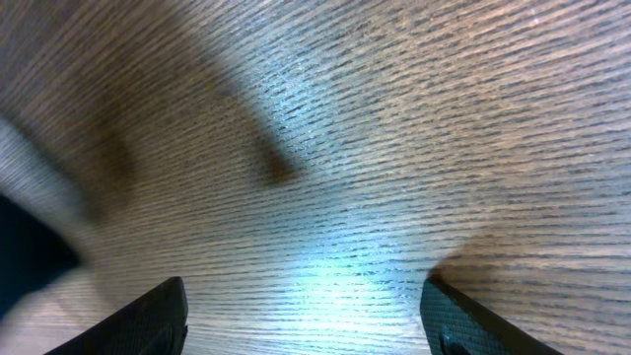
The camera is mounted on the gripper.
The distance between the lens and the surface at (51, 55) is 13.4 centimetres.
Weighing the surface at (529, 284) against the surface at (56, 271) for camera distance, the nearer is the surface at (529, 284).
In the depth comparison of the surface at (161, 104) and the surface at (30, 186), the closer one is the surface at (161, 104).
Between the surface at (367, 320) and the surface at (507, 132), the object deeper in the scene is the surface at (367, 320).
